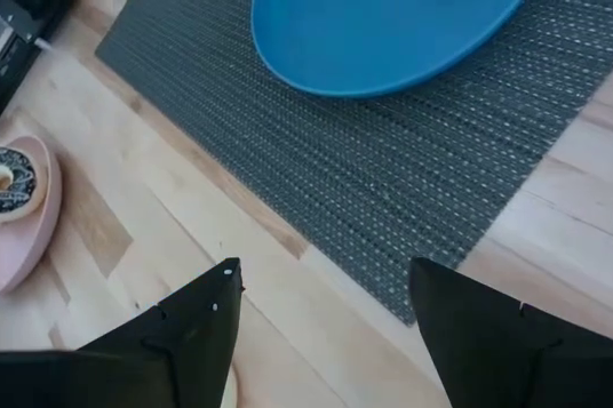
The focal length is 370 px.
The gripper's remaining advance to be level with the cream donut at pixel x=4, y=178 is 28.8 cm.
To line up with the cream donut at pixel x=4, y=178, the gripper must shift left.
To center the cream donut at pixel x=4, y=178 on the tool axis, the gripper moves 32.0 cm to the left and 5.4 cm down.
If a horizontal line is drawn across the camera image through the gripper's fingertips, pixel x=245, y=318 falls below it.
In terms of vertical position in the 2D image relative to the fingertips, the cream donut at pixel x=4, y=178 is further up.
